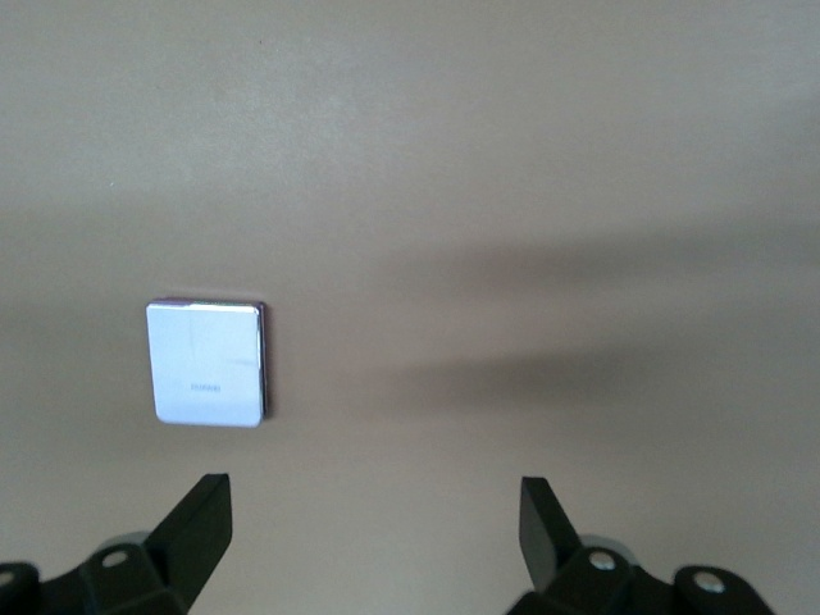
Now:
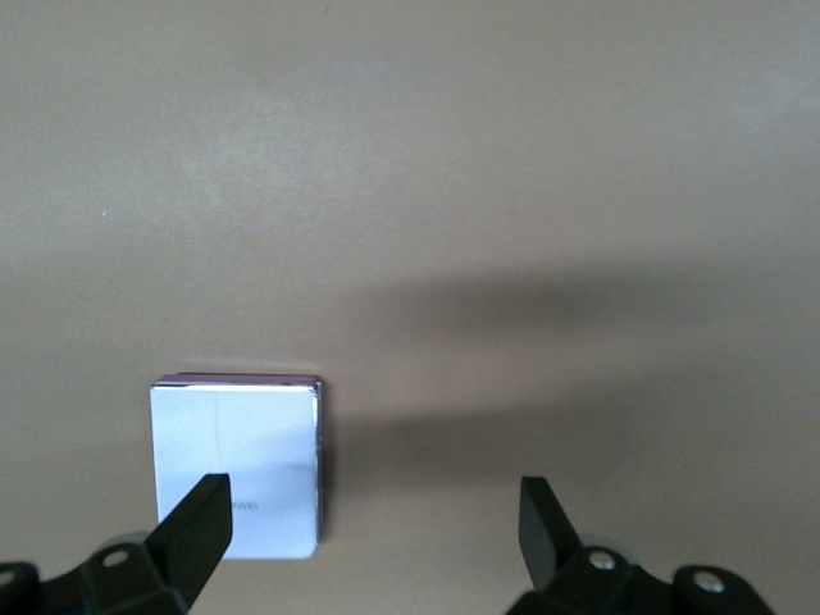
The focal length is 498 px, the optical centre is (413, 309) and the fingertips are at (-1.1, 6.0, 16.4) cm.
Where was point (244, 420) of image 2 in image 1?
[210, 330]
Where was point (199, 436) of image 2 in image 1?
[180, 340]
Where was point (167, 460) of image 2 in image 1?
[159, 355]
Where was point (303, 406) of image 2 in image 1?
[250, 321]
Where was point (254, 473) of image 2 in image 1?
[217, 367]
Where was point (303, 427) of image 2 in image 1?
[250, 335]
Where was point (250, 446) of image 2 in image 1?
[215, 348]
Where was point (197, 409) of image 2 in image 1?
[178, 322]
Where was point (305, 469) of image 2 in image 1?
[252, 365]
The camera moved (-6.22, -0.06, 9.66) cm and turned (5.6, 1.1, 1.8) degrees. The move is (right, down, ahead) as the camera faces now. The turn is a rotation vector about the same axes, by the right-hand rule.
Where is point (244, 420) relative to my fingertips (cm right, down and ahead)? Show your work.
Match in image 1: (210, 330)
Lens distortion: small
Corrected for the turn = (210, 330) rotated by (-5.6, -1.1, -1.8) degrees = (198, 386)
Parallax in x = 198 − 244 = -46 px
Pixels from centre = 198 − 413 = -215 px
Depth = (focal length × move right − pixels from centre × move ahead) / parallax = (498 × (-6.22) − (-215) × 9.66) / (-46) = (-3097.56 − (-2076.9)) / (-46) = -1020.66 / (-46) = 22.2 cm
Right of the camera = (x − centre x) × depth / focal length = (244 − 413) × 22.2 / 498 = -7.5 cm
Down from the camera = (y − centre y) × depth / focal length = (420 − 309) × 22.2 / 498 = 4.9 cm
Offset = (right, down, depth) − fingertips = (-7.5, 4.9, 22.2) − (-1.1, 6.0, 16.4) = (-6.4, -1.1, 5.8) cm
If I closed now, would that point be between the fingertips? no
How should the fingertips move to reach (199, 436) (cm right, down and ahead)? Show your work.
Match in image 1: (180, 340)
Lens distortion: small
Corrected for the turn = (180, 340) rotated by (-5.6, -1.1, -1.8) degrees = (167, 397)
Parallax in y = 397 − 436 = -39 px
Pixels from centre = 397 − 309 = 88 px
Depth = (focal length × move down − pixels from centre × move ahead) / parallax = (498 × (-0.06) − 88 × 9.66) / (-39) = (-29.88 − 850.08) / (-39) = -879.96 / (-39) = 22.6 cm
Right of the camera = (x − centre x) × depth / focal length = (199 − 413) × 22.6 / 498 = -9.7 cm
Down from the camera = (y − centre y) × depth / focal length = (436 − 309) × 22.6 / 498 = 5.8 cm
Offset = (right, down, depth) − fingertips = (-9.7, 5.8, 22.6) − (-1.1, 6.0, 16.4) = (-8.6, -0.2, 6.2) cm
If I closed now, would that point be between the fingertips? no
